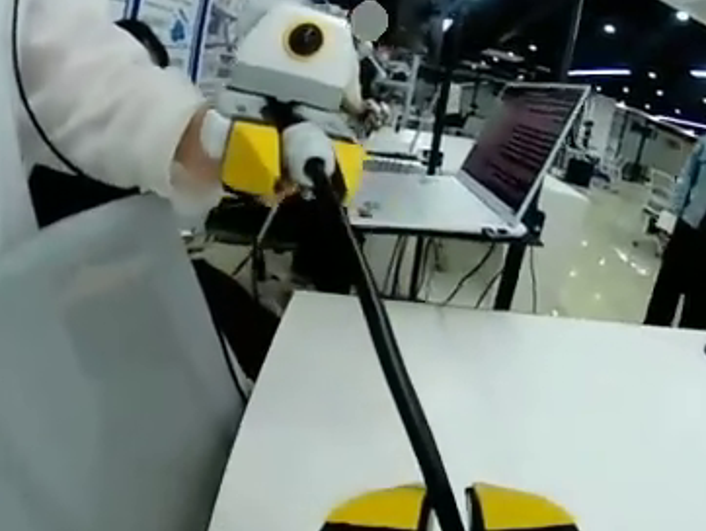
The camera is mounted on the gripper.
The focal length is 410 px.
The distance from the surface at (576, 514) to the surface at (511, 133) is 618 mm.
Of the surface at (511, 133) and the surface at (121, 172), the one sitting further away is the surface at (511, 133).
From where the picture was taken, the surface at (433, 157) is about 1525 mm away.
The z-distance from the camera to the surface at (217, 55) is 2649 mm.
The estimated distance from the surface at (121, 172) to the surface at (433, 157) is 1354 mm.
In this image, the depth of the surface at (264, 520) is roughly 295 mm.
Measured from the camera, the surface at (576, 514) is 288 mm away.
